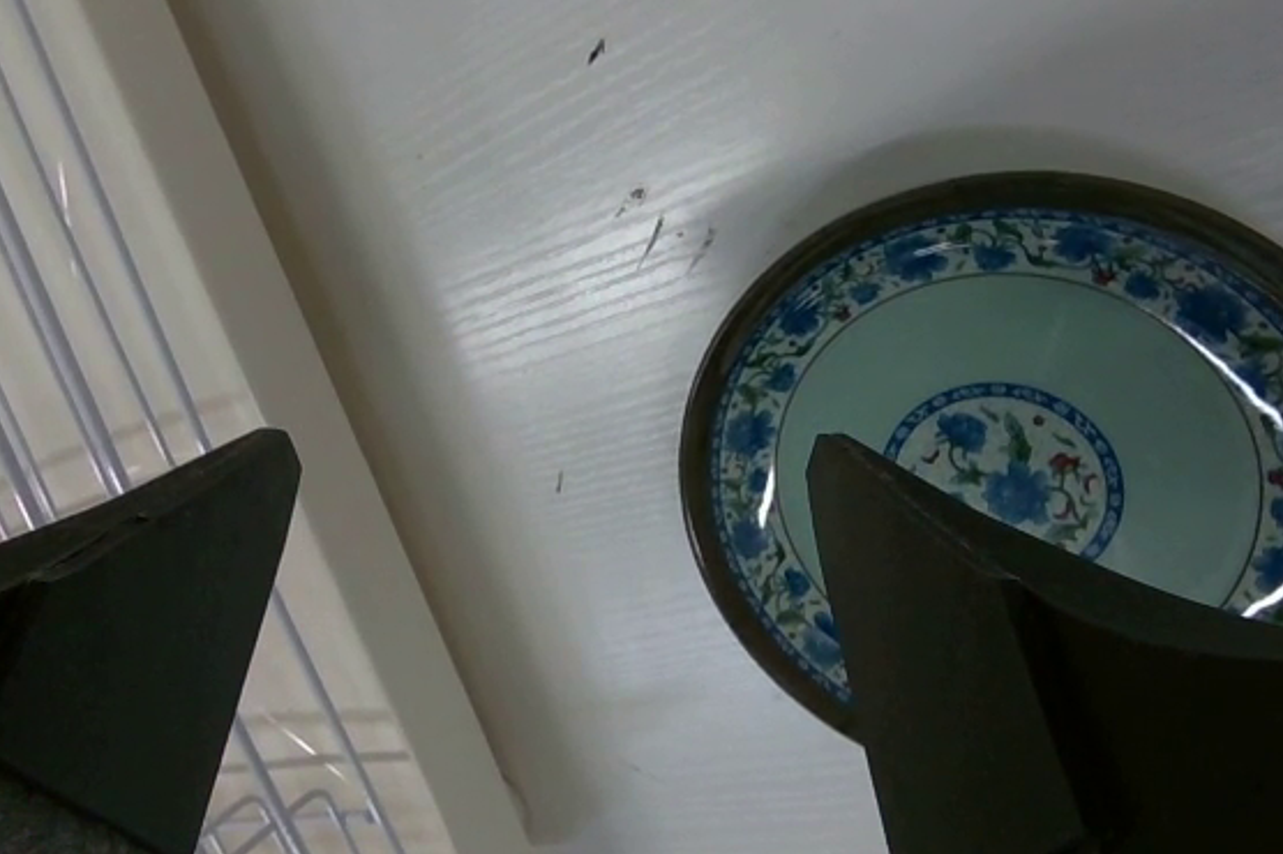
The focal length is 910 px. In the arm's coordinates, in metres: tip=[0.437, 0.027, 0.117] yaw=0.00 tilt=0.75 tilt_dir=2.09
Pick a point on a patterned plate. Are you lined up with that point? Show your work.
Patterned plate: at (1067, 347)
Where the gripper would land, going straight down: (701, 347)
Error right in the picture: about 0.080 m
Error up in the picture: about 0.004 m
Picture right, in the arm's axes = (cos(yaw), sin(yaw)) = (cos(0.00), sin(0.00)) = (1.000, 0.000)
Picture up, in the arm's axes = (-sin(yaw), cos(yaw)) = (0.000, 1.000)
Move = error right * picture right + error up * picture up = 0.080 * (1.000, 0.000) + 0.004 * (0.000, 1.000) = (0.080, 0.004) m
Goal = tip + move = (0.437, 0.027) + (0.080, 0.004) = (0.517, 0.031) m
Distance to move = sqrt(0.080^2 + 0.004^2) = 0.080 m
Lined up (within 0.02 m)? 0.080 >= 0.02, so no
